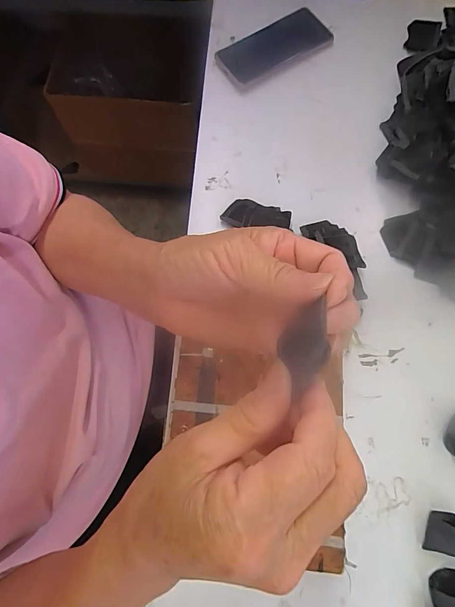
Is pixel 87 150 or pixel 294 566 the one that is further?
pixel 87 150

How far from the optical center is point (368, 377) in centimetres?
39.1

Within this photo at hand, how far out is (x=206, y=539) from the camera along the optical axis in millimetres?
122

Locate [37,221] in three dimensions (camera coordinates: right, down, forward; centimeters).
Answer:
(-15.6, -6.9, 28.1)

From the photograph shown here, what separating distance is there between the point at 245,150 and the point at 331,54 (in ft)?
0.697

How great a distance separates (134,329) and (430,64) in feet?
1.624

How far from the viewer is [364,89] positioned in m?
0.489

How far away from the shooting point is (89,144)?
989 millimetres

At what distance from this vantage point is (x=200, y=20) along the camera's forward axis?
0.601 m

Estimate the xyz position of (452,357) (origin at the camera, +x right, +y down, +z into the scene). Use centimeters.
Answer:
(24.8, 5.8, 39.5)

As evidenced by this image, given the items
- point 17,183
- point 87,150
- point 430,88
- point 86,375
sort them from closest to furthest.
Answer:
1. point 17,183
2. point 86,375
3. point 430,88
4. point 87,150

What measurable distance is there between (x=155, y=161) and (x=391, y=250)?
80.3cm

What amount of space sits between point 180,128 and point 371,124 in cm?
57.6

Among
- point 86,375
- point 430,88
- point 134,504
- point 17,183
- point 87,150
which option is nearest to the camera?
point 134,504

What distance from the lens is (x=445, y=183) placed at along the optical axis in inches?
15.63

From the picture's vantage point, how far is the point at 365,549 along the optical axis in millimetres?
355

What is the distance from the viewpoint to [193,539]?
12.5 centimetres

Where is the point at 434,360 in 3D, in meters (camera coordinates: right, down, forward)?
(0.229, 0.061, 0.395)

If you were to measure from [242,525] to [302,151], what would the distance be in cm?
45.6

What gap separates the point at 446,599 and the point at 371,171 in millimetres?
458

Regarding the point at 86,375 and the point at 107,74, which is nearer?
the point at 86,375

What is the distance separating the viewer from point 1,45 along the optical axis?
2.903 ft
